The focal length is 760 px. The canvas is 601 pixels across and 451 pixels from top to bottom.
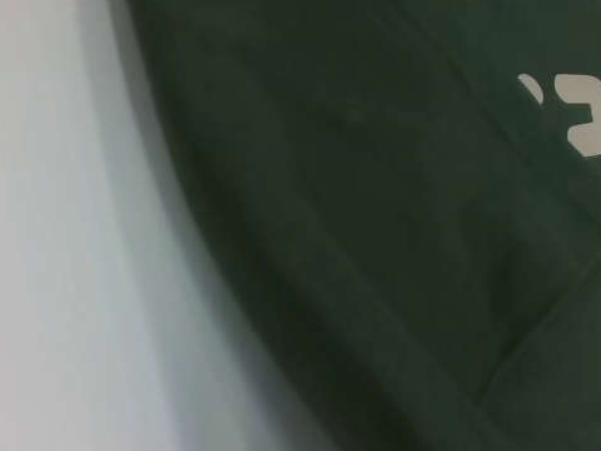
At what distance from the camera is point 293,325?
0.628ft

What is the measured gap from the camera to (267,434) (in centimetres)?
18.4

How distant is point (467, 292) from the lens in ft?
0.74

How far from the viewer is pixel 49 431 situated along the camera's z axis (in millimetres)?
159

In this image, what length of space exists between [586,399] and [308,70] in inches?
5.27

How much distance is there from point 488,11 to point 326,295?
136 mm

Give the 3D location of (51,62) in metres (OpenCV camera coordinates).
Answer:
(-0.059, -0.039, 0.183)

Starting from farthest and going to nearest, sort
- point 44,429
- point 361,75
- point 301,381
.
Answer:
point 361,75 > point 301,381 > point 44,429

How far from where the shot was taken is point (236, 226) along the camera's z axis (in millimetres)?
192

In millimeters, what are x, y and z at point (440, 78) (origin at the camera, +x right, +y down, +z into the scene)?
(45, -48, 249)

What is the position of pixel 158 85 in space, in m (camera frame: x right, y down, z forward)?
(-0.036, -0.035, 0.194)

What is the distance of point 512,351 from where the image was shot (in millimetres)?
227

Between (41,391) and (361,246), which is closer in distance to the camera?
(41,391)

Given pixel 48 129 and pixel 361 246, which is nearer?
pixel 48 129

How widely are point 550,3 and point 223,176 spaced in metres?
0.17

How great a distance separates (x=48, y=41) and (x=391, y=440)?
0.13 m

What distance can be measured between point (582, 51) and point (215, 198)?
0.590 feet

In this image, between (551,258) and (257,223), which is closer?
(257,223)

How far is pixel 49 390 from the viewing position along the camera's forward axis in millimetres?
162

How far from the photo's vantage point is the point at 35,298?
0.17m

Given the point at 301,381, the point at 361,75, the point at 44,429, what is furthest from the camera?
the point at 361,75

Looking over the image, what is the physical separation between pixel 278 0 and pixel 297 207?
0.206 feet

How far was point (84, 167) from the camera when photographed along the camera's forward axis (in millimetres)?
180
